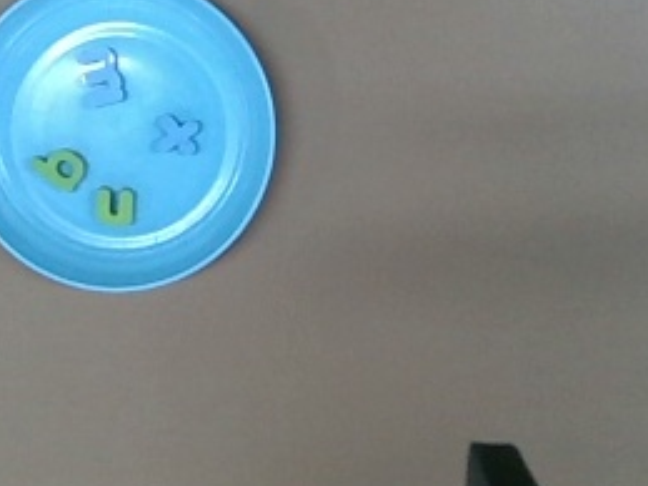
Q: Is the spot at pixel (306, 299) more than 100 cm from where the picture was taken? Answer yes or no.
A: no
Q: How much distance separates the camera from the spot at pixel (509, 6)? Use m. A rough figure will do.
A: 0.62 m
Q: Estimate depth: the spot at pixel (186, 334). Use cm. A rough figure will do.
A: 64 cm
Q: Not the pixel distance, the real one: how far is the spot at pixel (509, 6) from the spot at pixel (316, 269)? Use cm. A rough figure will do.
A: 21 cm
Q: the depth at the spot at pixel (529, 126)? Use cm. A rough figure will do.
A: 63 cm
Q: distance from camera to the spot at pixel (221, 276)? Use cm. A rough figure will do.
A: 64 cm
